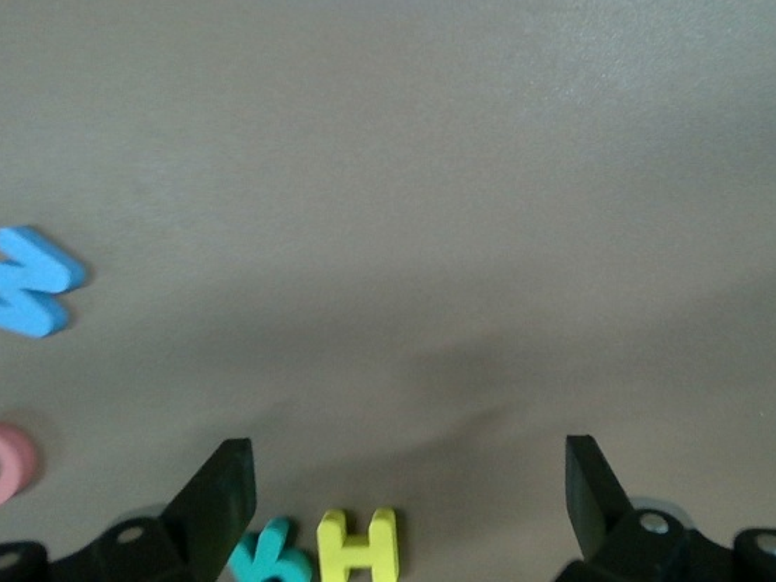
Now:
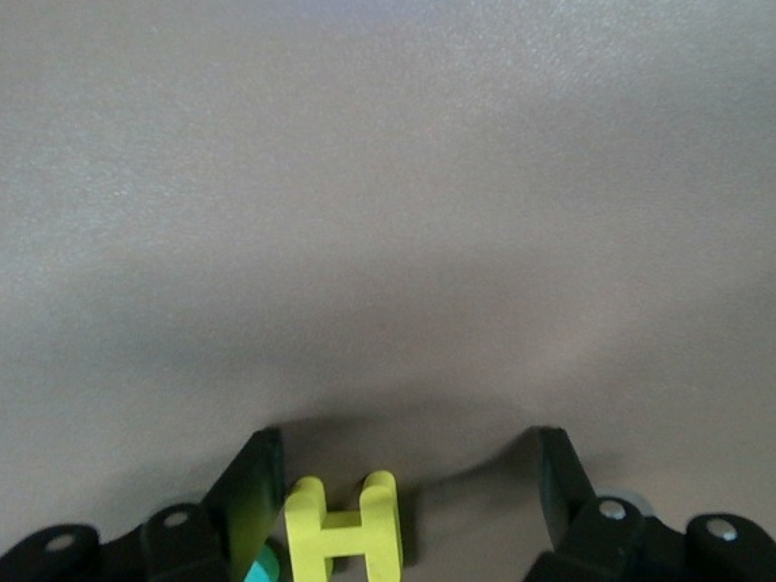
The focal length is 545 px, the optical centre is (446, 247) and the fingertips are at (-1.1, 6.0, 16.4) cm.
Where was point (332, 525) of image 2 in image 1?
[350, 544]
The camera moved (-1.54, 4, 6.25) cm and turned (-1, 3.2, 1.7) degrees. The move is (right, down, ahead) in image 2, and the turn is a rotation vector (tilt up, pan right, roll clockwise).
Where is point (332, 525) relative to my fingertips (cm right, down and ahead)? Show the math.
Same point in image 1: (350, 544)
Lens distortion: small, but the point shifts too little to triangulate reliably
Depth ≈ 14.7 cm
Right of the camera = (x - centre x) × depth / focal length = (332 - 446) × 14.7 / 545 = -3.1 cm
Down from the camera = (y - centre y) × depth / focal length = (525 - 247) × 14.7 / 545 = 7.5 cm
From the fingertips = (right, down, depth) - fingertips = (-3.1, 7.5, 14.7) - (-1.1, 6.0, 16.4) = (-2.0, 1.5, -1.7) cm
Between the fingers? maybe
